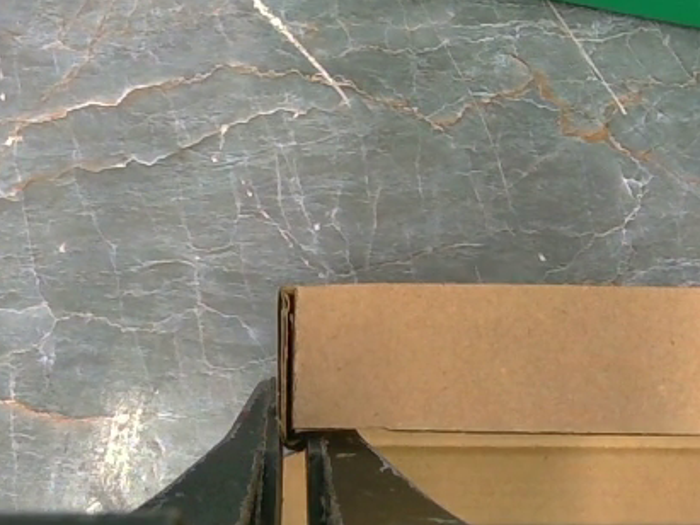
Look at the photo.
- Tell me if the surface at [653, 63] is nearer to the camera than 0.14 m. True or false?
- false
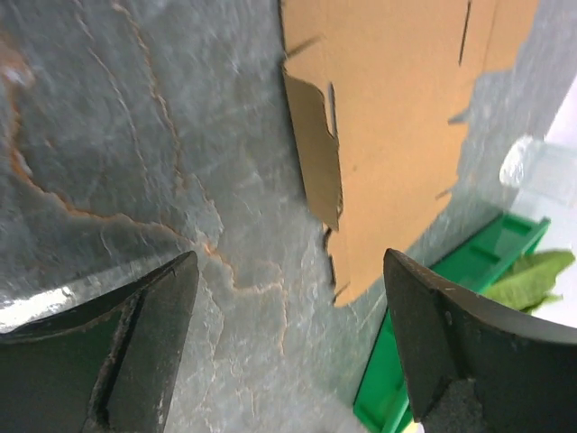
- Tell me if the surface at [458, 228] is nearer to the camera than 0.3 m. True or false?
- false
